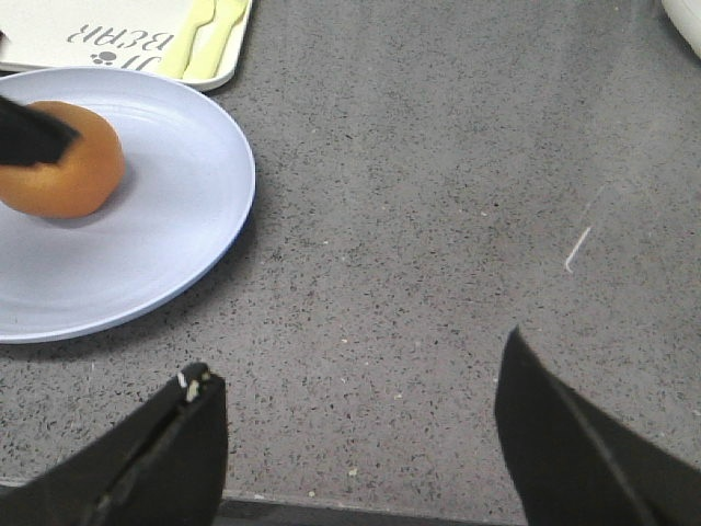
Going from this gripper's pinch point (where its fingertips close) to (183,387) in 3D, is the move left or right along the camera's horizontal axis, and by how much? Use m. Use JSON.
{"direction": "left", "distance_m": 0.033}

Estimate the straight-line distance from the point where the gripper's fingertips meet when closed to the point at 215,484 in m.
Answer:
0.034

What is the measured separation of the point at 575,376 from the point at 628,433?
0.257 metres

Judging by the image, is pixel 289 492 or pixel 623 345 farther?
pixel 623 345

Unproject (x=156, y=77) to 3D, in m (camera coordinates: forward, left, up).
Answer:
(0.393, 0.138, 0.125)

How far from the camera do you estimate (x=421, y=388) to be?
0.302m

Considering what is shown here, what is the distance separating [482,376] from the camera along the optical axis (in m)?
0.311

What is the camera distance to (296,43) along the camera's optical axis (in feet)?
1.648

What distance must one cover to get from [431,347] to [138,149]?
249mm

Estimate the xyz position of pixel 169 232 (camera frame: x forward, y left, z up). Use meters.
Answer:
(0.349, 0.115, 0.011)

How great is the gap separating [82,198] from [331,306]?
159 millimetres

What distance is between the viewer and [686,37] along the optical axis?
56.7cm

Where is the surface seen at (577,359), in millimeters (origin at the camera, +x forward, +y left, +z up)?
(324, -138, -65)

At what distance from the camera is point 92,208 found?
0.332 meters

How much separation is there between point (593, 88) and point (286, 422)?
42.5 centimetres

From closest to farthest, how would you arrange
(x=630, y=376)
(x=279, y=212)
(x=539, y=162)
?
1. (x=630, y=376)
2. (x=279, y=212)
3. (x=539, y=162)

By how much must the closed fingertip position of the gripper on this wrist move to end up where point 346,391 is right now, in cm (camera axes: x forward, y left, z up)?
(17.9, 0.3, -4.5)

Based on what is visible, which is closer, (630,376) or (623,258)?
(630,376)

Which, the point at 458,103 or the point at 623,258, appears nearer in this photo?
the point at 623,258

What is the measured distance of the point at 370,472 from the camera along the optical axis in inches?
10.65

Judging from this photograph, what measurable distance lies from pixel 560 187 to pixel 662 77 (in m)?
0.224

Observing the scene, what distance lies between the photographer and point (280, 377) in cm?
29.6

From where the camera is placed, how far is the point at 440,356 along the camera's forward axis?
1.035 feet

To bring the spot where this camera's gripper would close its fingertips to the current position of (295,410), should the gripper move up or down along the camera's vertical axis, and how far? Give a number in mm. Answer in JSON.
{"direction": "down", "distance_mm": 53}

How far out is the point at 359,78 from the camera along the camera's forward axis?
0.479 m

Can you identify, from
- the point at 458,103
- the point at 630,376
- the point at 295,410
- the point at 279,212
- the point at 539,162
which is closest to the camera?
the point at 295,410

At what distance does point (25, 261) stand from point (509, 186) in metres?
0.333
